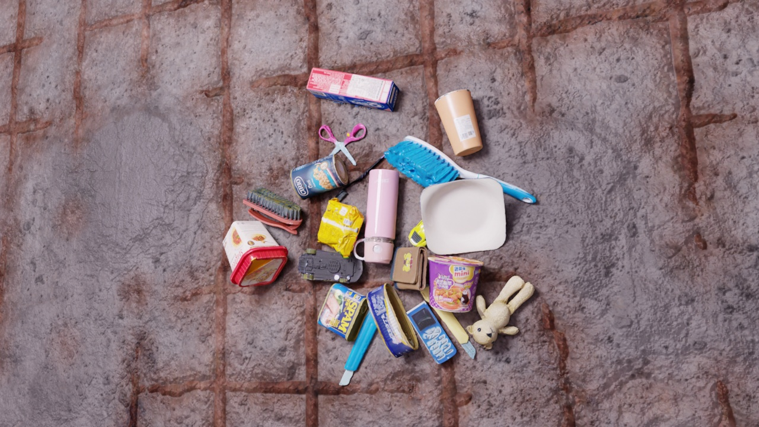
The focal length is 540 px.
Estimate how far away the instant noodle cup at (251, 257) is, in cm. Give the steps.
Opposite edges: (255, 220), (255, 286)
True size parallel to the image plane: about 14.8 cm
Size in pixels = 286 - 220 = 66 px
Depth = focal length * true size / size in pixels = 540 * 14.8 / 66 = 121.1 cm
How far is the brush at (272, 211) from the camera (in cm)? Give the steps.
Opposite edges: (246, 197), (301, 223)
True size parallel to the image plane: about 14.1 cm
Size in pixels = sqrt((301 - 246)^2 + (223 - 197)^2) = 61 px
Depth = focal length * true size / size in pixels = 540 * 14.1 / 61 = 124.8 cm
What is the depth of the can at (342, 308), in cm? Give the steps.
Opposite edges: (352, 289), (331, 331)
True size parallel to the image plane: about 10.0 cm
Size in pixels = sqrt((352 - 331)^2 + (331 - 289)^2) = 47 px
Depth = focal length * true size / size in pixels = 540 * 10.0 / 47 = 114.9 cm
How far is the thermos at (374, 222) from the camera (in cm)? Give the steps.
Opposite edges: (382, 168), (373, 263)
True size parallel to the image plane: about 20.3 cm
Size in pixels = sqrt((382 - 373)^2 + (263 - 168)^2) = 95 px
Depth = focal length * true size / size in pixels = 540 * 20.3 / 95 = 115.4 cm
